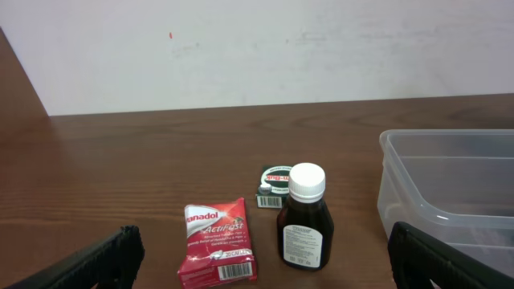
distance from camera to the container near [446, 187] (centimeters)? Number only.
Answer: 32.0
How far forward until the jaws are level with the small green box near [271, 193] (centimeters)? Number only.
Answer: 19.4
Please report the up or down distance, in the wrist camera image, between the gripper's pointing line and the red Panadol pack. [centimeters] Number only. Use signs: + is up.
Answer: -12.9
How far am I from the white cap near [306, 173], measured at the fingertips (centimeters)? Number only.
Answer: 12.5
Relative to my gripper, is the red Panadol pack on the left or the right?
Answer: left
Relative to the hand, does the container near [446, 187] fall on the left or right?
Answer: right
